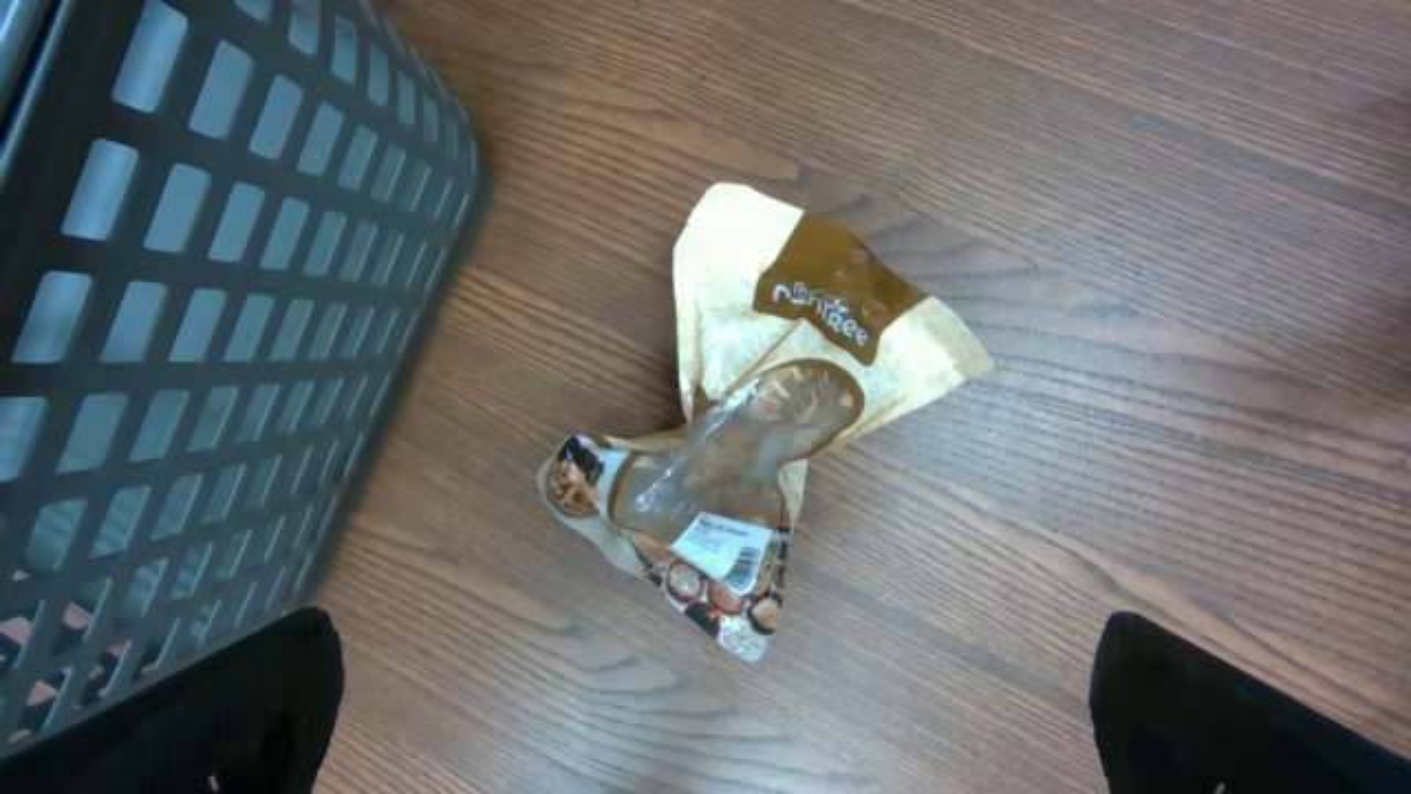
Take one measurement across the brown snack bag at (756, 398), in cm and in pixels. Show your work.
Real span ≈ 19.4 cm
Edges: (623, 571), (870, 251)
Span in the image = √((870 - 623)² + (571 - 251)²) = 404 px
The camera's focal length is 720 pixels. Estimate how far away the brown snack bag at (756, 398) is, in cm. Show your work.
Depth = focal length × real span / span in the image = 720 × 19.4 / 404 = 34.6 cm
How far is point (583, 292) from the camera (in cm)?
40.5
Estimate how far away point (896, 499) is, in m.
0.380
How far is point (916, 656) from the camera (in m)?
0.381
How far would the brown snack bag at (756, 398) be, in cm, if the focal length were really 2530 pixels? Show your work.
Depth = focal length × real span / span in the image = 2530 × 19.4 / 404 = 121.5 cm
